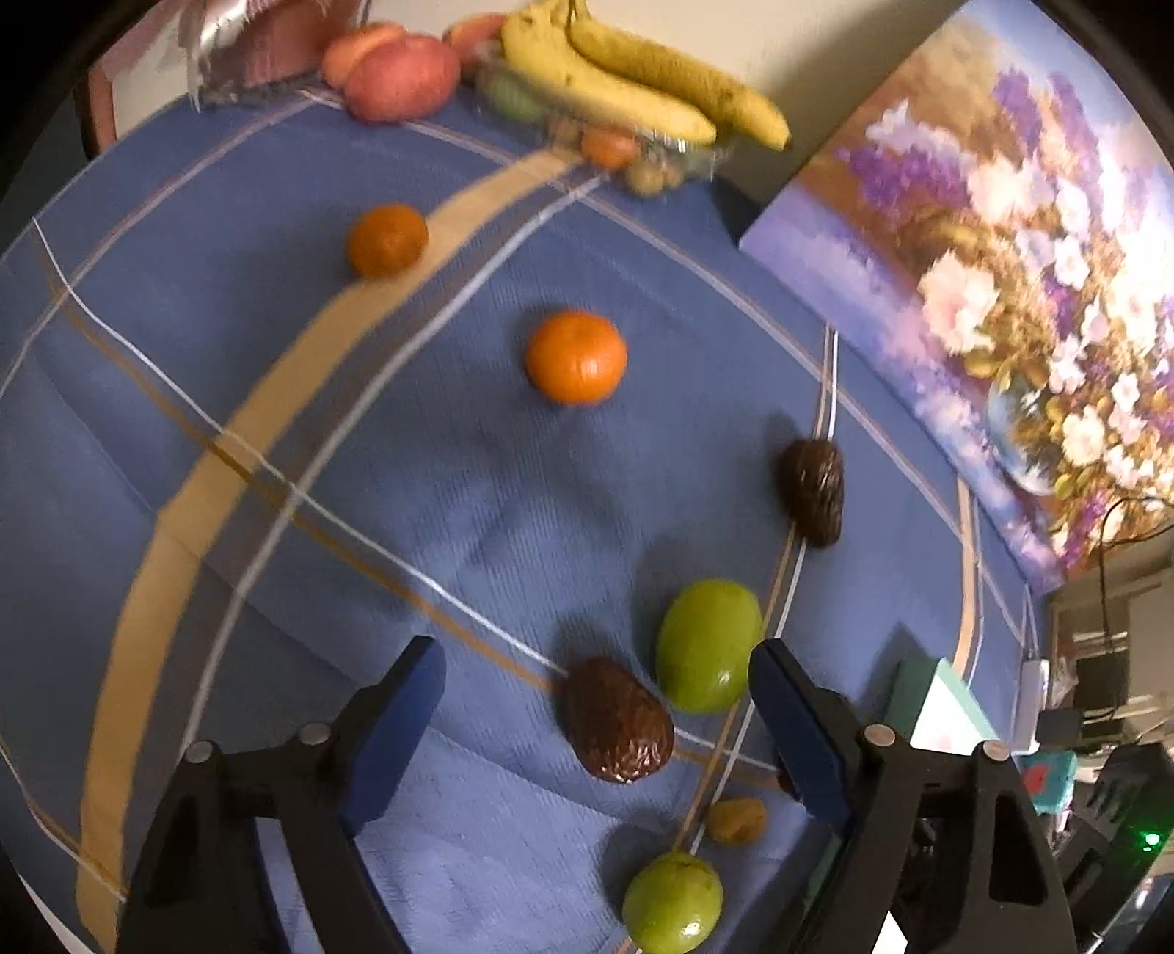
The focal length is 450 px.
Query: Is the orange near (577, 359)'s width bigger than 2.2 cm? True or false?
Result: true
Query: between the wrinkled brown date near (617, 726) and the orange near (577, 359) which is further from camera
Result: The orange is further.
Query: How far off is the wrinkled brown date near (617, 726) from the green apple near (711, 630) in cm?
Result: Straight line: 4.4 cm.
